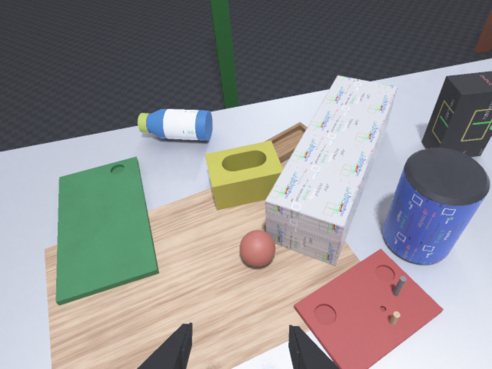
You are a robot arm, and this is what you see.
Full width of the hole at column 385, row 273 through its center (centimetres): 2.0
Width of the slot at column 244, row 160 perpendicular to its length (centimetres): 3.0
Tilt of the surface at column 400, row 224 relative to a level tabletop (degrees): 90
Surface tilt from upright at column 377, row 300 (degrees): 90
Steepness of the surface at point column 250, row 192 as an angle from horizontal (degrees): 90
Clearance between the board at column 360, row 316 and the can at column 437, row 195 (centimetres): 1.1
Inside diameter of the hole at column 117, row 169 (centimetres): 2.0
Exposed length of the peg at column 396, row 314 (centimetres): 1.9
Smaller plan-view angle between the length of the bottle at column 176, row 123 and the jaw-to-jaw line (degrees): 8
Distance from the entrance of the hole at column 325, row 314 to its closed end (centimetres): 0.5
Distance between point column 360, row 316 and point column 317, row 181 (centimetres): 14.1
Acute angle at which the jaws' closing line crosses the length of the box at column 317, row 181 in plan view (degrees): 64
